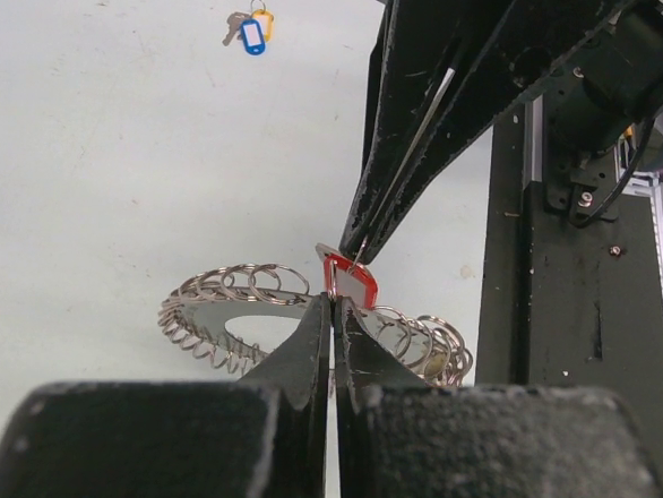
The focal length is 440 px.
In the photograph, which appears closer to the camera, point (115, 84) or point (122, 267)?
point (122, 267)

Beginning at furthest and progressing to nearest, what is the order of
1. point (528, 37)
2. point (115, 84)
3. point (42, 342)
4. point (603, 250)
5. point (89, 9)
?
point (89, 9), point (115, 84), point (603, 250), point (42, 342), point (528, 37)

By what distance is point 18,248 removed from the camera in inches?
15.23

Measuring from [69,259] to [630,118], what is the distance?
19.65 inches

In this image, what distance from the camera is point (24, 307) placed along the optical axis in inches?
14.39

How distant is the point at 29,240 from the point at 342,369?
40.5 centimetres

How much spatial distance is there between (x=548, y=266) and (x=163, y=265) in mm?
339

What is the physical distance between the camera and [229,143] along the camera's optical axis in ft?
1.445

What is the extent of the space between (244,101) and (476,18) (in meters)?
0.391

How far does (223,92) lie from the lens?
18.38 inches

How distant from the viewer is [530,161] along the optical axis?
17.43 inches

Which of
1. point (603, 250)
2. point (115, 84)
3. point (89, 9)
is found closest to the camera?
point (603, 250)

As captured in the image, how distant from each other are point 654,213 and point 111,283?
1.657ft

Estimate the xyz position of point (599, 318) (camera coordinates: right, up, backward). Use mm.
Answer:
(228, -59, -370)

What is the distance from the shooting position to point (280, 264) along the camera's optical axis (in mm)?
385

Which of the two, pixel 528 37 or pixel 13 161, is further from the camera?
pixel 13 161

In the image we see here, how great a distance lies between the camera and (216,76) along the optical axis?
476 millimetres

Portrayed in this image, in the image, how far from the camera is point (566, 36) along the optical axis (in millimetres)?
95

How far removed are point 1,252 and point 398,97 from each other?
1.334 feet

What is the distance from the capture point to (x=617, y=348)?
35.9 centimetres

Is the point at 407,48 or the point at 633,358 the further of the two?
the point at 633,358

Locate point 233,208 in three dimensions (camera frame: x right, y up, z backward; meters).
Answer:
(-0.090, 0.037, -0.409)

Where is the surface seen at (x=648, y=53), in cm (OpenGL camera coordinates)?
(23.8, 14.6, -32.7)
